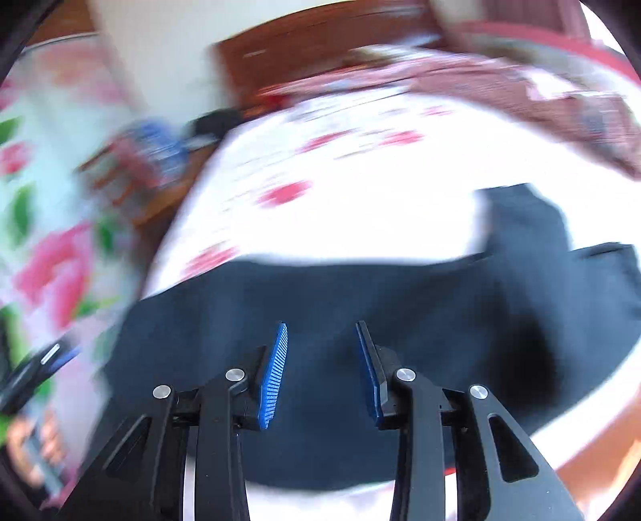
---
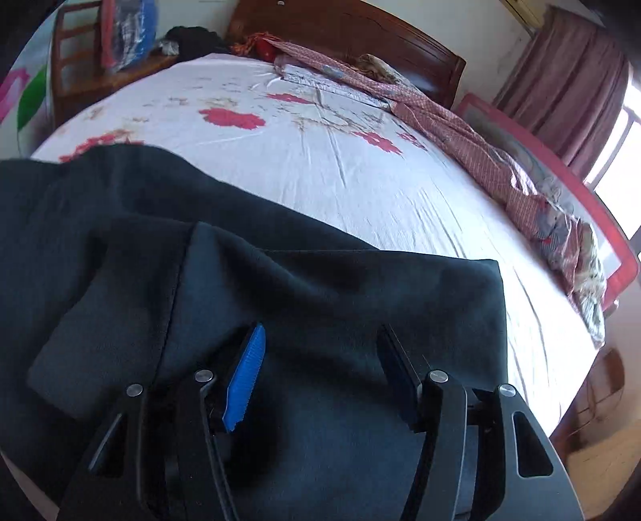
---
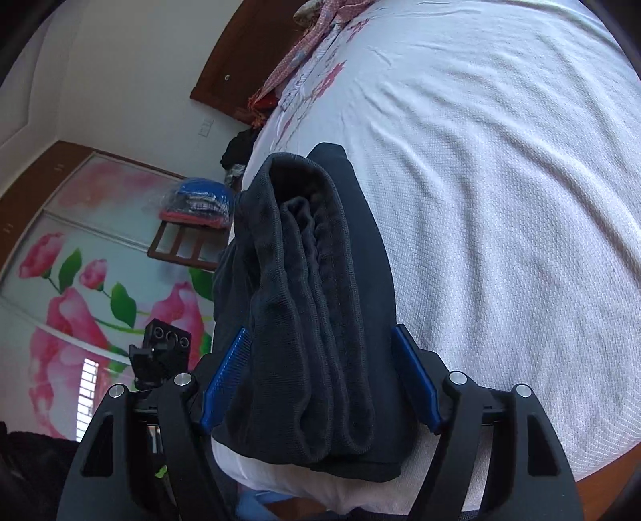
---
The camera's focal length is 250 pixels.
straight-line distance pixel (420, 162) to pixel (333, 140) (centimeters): 17.0
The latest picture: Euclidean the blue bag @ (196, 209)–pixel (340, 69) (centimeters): 124.9
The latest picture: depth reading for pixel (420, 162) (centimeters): 14.0
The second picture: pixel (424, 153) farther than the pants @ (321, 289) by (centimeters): 43.1
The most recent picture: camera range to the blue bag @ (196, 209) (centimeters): 134.4
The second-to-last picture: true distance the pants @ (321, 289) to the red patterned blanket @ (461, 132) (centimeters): 96.7
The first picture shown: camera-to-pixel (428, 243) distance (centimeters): 27.6
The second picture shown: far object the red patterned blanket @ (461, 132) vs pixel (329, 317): red patterned blanket @ (461, 132)
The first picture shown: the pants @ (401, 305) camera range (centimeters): 22.4
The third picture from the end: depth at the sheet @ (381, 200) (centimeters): 35.5
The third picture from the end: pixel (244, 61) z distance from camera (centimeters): 125.7
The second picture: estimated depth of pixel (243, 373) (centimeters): 7.9
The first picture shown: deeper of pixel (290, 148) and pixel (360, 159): pixel (290, 148)
